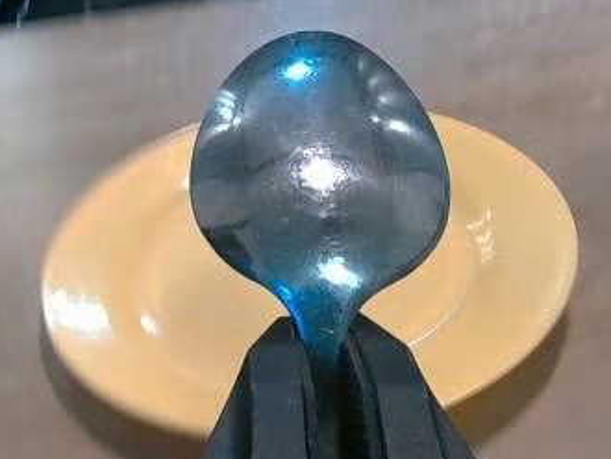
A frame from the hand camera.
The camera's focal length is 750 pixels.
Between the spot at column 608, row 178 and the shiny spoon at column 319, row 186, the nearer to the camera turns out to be the shiny spoon at column 319, row 186.
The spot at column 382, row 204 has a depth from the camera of 124 millimetres.
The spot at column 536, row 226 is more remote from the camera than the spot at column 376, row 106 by 161 millimetres.
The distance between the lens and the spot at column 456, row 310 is 268 millimetres.
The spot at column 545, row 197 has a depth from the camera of 313 millimetres.
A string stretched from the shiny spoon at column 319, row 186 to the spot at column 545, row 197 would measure 210 millimetres.
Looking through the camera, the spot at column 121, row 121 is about 438 millimetres away.
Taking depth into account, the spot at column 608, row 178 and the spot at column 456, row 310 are 120 millimetres apart.
